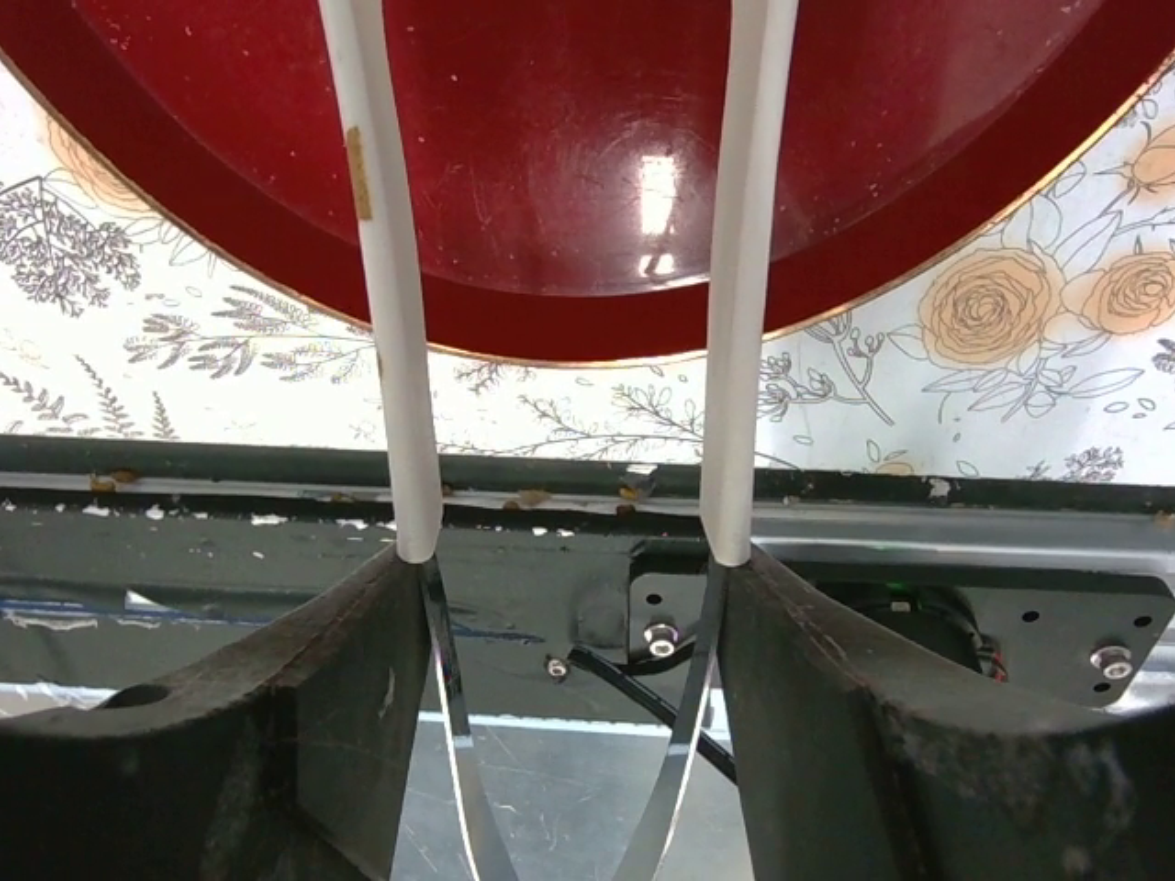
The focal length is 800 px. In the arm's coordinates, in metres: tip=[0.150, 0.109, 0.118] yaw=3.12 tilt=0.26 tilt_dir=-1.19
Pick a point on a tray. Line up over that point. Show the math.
Tray: at (581, 312)
Where the gripper would land: (613, 294)
Error right in the picture ≈ -0.009 m
Error up in the picture ≈ -0.004 m
Picture right, in the arm's axes = (cos(yaw), sin(yaw)) = (cos(3.12), sin(3.12)) = (-1.000, 0.022)
Picture up, in the arm's axes = (-sin(yaw), cos(yaw)) = (-0.022, -1.000)
Move = error right · picture right + error up · picture up = -0.009 · (-1.000, 0.022) + (-0.004) · (-0.022, -1.000) = (0.009, 0.004) m
Goal = tip + move = (0.150, 0.109) + (0.009, 0.004) = (0.159, 0.113) m
Length of the move = √(0.009² + 0.004²) = 0.010 m
Already lined up (within 0.02 m)? 0.010 < 0.02, so yes
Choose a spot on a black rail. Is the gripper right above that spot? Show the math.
Black rail: at (68, 553)
Where the gripper would land: (613, 294)
Error right in the picture ≈ -0.232 m
Error up in the picture ≈ -0.131 m
Picture right, in the arm's axes = (cos(yaw), sin(yaw)) = (cos(3.12), sin(3.12)) = (-1.000, 0.022)
Picture up, in the arm's axes = (-sin(yaw), cos(yaw)) = (-0.022, -1.000)
Move = error right · picture right + error up · picture up = -0.232 · (-1.000, 0.022) + (-0.131) · (-0.022, -1.000) = (0.235, 0.126) m
Goal = tip + move = (0.150, 0.109) + (0.235, 0.126) = (0.385, 0.235) m
Length of the move = √(0.235² + 0.126²) = 0.267 m
Lined up (within 0.02 m)? 0.267 ≥ 0.02, so no
